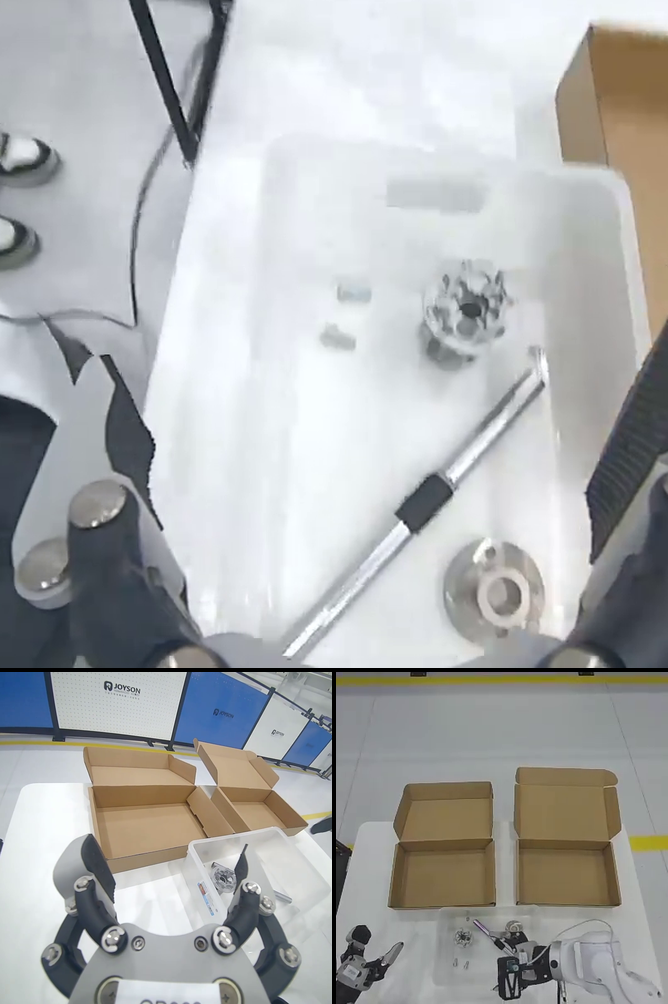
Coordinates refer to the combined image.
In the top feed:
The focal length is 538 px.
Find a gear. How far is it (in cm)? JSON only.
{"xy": [466, 308], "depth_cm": 30.5}
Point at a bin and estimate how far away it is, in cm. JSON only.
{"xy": [290, 158], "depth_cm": 30.8}
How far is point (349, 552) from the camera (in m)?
0.301
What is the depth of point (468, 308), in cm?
30.5
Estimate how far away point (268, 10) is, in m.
0.450
